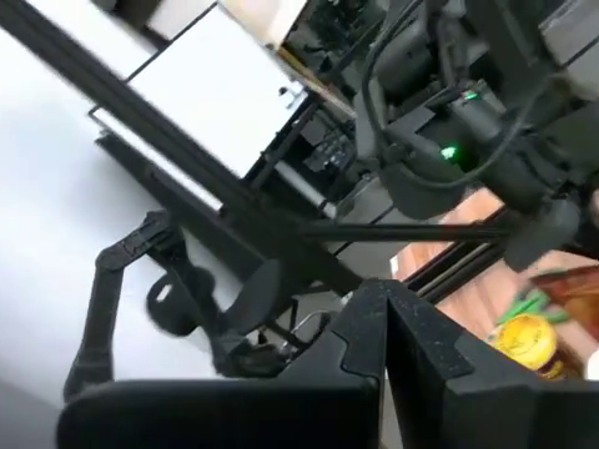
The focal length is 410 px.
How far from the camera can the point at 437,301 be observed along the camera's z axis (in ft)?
1.930

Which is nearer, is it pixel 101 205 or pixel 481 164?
pixel 481 164

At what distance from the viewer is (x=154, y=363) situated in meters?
2.649

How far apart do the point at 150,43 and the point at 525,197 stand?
10.294ft

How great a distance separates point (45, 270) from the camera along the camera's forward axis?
2.572 metres

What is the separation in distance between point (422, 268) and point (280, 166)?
257.9 cm

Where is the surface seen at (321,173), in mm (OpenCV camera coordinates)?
(190, -416, 3337)

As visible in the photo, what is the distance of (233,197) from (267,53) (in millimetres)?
2701

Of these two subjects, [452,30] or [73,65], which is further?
[73,65]

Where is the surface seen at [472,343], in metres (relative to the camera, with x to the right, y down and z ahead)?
(0.029, 0.020, 0.065)

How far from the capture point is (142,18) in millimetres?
2922

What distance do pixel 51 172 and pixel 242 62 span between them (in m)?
1.404

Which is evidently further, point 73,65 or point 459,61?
point 73,65

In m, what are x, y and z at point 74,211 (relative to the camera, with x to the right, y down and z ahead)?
(-1.393, -0.081, 2.683)

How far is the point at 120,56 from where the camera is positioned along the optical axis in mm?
2820

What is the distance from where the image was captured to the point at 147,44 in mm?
2913

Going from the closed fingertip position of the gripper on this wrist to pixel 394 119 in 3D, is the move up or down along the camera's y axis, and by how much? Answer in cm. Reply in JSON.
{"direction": "up", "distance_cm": 10.6}

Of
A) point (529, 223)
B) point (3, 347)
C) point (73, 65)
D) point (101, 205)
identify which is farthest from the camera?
point (101, 205)

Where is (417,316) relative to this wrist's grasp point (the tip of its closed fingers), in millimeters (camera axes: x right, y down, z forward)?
(0, -1, -29)

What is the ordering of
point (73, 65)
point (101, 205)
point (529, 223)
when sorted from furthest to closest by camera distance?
1. point (101, 205)
2. point (73, 65)
3. point (529, 223)

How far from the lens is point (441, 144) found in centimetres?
28.0

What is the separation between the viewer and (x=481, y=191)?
678 millimetres

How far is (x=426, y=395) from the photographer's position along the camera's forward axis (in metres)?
0.064

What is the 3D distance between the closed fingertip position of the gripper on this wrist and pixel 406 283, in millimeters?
573

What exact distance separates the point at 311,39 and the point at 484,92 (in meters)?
3.120

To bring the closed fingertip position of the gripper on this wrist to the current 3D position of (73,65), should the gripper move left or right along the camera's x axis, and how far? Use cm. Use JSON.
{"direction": "left", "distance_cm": 26.7}

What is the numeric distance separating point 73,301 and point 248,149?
56.42 inches
